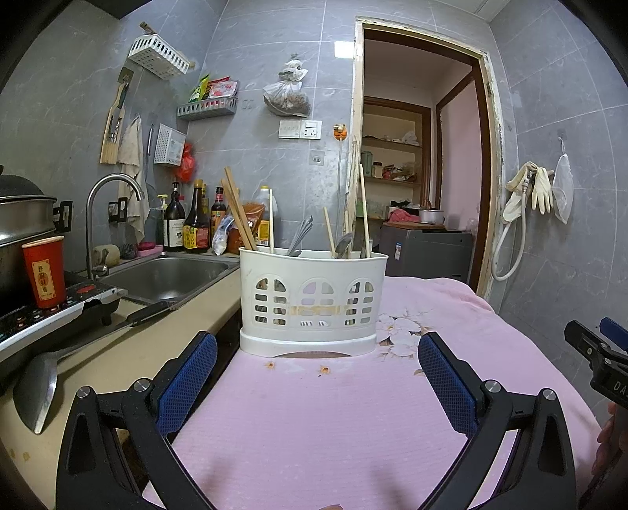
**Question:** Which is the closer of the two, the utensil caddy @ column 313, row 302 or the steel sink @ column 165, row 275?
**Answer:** Looking at the utensil caddy @ column 313, row 302 and the steel sink @ column 165, row 275, the camera sits closer to the utensil caddy.

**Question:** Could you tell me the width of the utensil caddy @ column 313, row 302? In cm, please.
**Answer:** The estimated width of the utensil caddy @ column 313, row 302 is 17.5 centimetres.

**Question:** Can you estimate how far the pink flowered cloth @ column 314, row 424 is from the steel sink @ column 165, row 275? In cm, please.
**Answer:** The distance separating the steel sink @ column 165, row 275 and the pink flowered cloth @ column 314, row 424 is roughly 74.3 centimetres.

